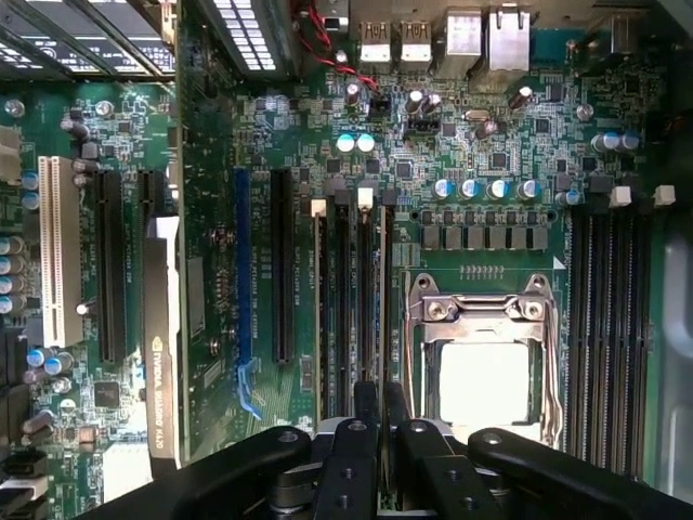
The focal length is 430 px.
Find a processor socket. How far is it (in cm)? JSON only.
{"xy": [487, 363], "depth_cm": 20.1}
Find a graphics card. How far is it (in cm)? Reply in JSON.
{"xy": [162, 348], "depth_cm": 13.5}
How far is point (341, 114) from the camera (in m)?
0.202
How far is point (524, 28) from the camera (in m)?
0.172
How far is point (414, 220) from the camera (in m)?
0.204
